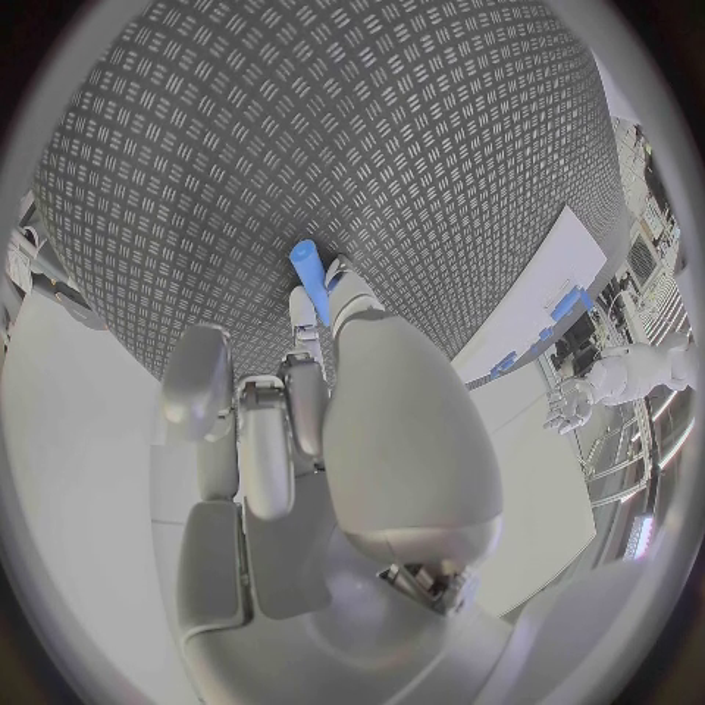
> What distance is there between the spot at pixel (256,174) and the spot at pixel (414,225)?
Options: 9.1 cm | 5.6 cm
9.1 cm
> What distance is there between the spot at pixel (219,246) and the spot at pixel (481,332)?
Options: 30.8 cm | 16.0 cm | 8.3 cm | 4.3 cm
30.8 cm
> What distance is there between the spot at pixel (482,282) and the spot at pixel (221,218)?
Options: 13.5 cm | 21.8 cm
21.8 cm
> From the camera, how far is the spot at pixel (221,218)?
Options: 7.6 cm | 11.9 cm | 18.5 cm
7.6 cm
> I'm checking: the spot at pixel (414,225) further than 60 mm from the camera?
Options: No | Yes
Yes
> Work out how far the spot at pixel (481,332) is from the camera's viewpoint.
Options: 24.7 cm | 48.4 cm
24.7 cm
